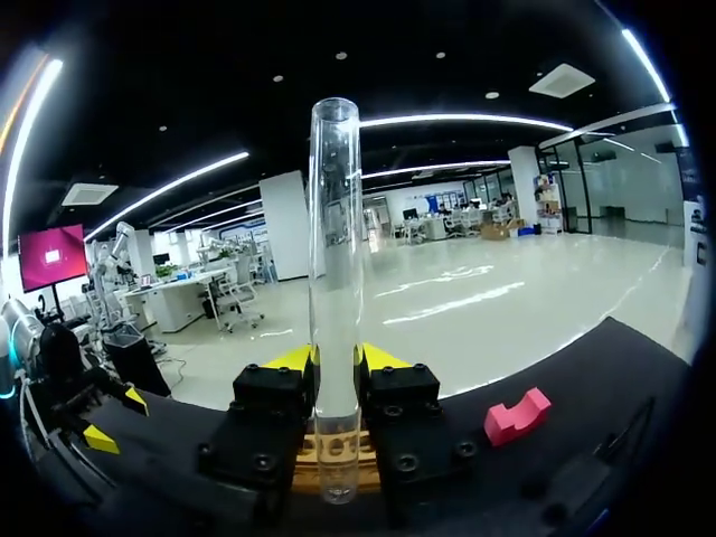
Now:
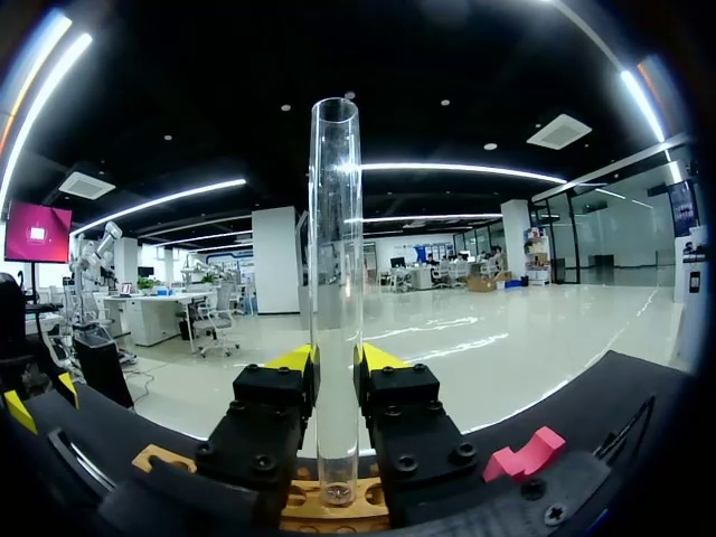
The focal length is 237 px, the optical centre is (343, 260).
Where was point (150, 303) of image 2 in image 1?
[171, 290]
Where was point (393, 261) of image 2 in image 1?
[405, 213]
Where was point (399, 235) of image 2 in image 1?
[409, 186]
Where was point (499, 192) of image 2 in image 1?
[505, 140]
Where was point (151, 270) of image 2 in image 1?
[166, 256]
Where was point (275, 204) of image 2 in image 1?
[281, 170]
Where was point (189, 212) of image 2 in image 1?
[196, 192]
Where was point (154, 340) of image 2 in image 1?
[181, 325]
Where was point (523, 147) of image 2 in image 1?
[525, 94]
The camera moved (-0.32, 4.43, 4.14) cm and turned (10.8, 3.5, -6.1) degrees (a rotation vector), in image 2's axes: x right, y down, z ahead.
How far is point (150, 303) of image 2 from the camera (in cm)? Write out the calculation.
Match in image 1: (171, 290)
Lens distortion: too large to triangulate
Depth ~ 257.9 cm
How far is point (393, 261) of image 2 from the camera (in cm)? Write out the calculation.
Match in image 1: (405, 213)
Lens distortion: small
Corrected for the turn = (405, 213) rotated by (-10.8, -3.5, 6.1) degrees = (391, 264)
Disparity in y = 264 - 261 = 3 px, too small to triangulate
Depth ~ 539.7 cm
